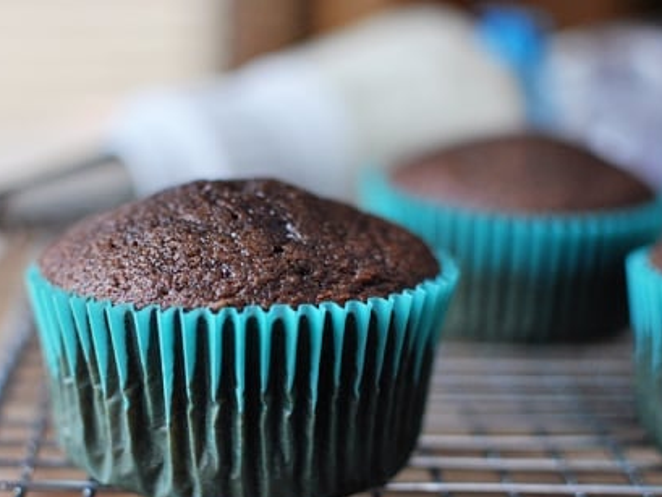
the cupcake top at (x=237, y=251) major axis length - 6 cm
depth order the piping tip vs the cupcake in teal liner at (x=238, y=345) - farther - The piping tip
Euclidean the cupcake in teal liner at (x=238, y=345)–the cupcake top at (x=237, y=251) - 2 cm
